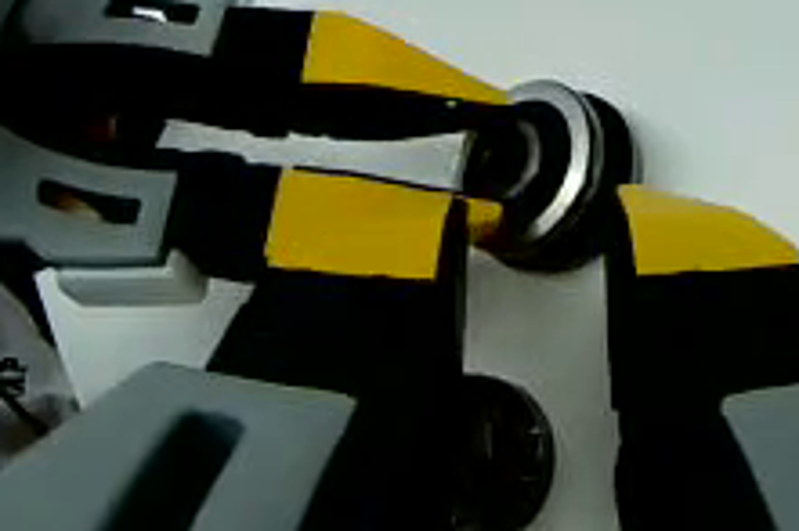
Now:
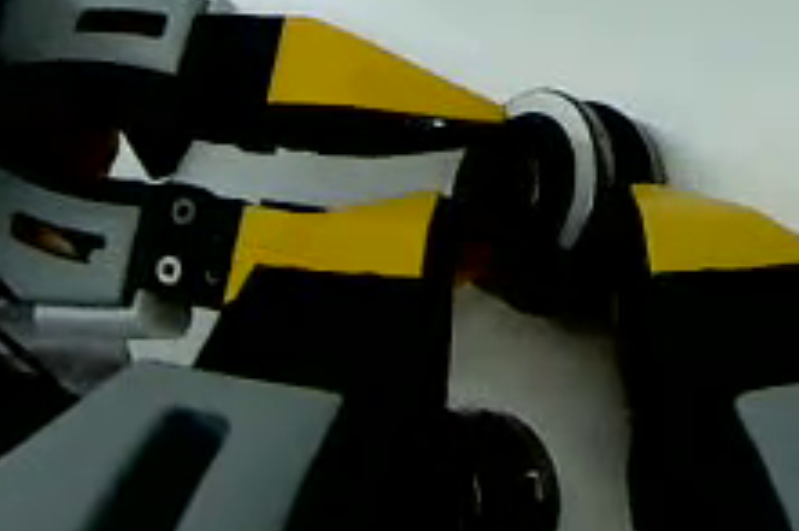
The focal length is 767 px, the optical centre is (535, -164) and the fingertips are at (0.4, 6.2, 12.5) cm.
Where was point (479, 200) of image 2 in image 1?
[481, 173]
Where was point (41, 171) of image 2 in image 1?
[68, 143]
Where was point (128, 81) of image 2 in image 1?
[160, 62]
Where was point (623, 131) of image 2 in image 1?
[614, 121]
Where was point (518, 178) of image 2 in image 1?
[518, 153]
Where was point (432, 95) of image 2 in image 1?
[446, 80]
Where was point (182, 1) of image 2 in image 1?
out of view
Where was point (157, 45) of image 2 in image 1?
[189, 30]
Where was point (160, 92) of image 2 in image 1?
[192, 73]
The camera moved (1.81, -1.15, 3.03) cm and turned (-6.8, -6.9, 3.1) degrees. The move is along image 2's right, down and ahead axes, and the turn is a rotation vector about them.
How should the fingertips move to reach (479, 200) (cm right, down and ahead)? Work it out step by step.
Match in image 1: (481, 173)
Lens distortion: noticeable, but triangulation still works here
Corrected for the turn = (481, 173) rotated by (6.8, 6.9, -3.1) degrees = (589, 69)
Parallax in y = 69 - 200 = -131 px
Pixels from centre = 69 - (-164) = 233 px
Depth = (focal length * move down - pixels from centre * move ahead) / parallax = (767 * (-1.15) - 233 * 3.03) / (-131) = (-882.05 - 705.99) / (-131) = -1588.04 / (-131) = 12.1 cm
Right of the camera: about -1.0 cm
Down from the camera: about 6.3 cm
Offset = (right, down, depth) - fingertips = (-1.0, 6.3, 12.1) - (0.4, 6.2, 12.5) = (-1.4, 0.1, -0.4) cm
Would closing now pinch that exact spot? yes
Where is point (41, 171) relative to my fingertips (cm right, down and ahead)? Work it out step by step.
Match in image 1: (68, 143)
Lens distortion: too large to triangulate
Depth by eye: about 13.4 cm
Right of the camera: about -11.1 cm
Down from the camera: about 7.6 cm
Offset = (right, down, depth) - fingertips = (-11.1, 7.6, 13.4) - (0.4, 6.2, 12.5) = (-11.5, 1.4, 0.9) cm
Would closing now pinch that exact spot? no
